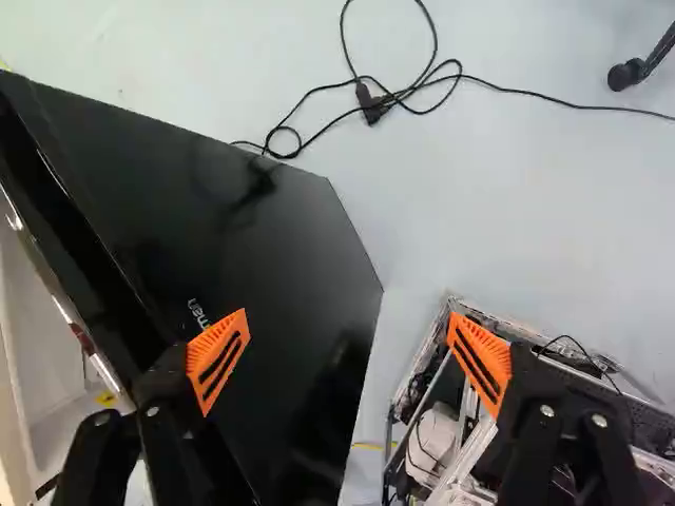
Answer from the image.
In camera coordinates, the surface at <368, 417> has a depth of 106.0 cm.
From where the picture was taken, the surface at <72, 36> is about 99.5 cm away.
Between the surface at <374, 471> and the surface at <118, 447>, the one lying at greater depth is the surface at <374, 471>.
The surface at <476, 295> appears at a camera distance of 88.5 cm.
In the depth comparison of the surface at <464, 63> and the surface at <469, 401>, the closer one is the surface at <469, 401>.
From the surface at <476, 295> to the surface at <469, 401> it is 50.0 cm.
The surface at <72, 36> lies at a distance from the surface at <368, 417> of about 206.2 cm.
